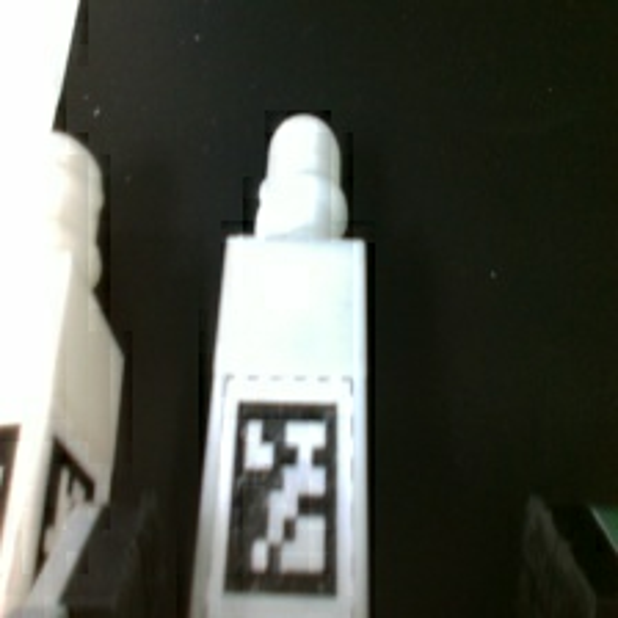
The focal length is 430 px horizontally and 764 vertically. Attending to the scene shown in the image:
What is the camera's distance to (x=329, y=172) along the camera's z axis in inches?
4.46

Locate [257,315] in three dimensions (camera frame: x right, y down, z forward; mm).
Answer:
(-12, 1, 92)

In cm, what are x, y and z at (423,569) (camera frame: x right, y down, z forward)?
(2.6, 3.6, 10.4)

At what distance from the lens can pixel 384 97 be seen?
14.8cm

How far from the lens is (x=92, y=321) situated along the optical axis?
4.09 inches

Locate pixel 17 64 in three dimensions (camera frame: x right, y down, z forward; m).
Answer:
(-0.104, -0.048, 0.154)

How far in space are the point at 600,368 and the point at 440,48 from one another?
78 mm

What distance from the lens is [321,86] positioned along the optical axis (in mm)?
150

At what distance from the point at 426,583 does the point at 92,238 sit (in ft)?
0.315

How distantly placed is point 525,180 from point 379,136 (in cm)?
4.6

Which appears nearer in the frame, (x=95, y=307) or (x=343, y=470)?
(x=343, y=470)

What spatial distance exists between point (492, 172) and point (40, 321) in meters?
0.125

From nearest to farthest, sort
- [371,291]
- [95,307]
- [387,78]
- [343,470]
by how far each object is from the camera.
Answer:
1. [343,470]
2. [95,307]
3. [371,291]
4. [387,78]

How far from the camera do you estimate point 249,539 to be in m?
0.077

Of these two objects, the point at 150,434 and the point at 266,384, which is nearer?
the point at 266,384

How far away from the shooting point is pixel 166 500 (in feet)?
0.360

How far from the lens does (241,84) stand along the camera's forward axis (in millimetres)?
151

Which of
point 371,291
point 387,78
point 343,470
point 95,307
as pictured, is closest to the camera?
point 343,470

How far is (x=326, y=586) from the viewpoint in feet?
0.245

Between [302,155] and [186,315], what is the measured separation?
43mm

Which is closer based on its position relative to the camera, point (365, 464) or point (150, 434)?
point (365, 464)

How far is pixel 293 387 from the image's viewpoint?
8.6 cm

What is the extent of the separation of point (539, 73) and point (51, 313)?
0.152 m
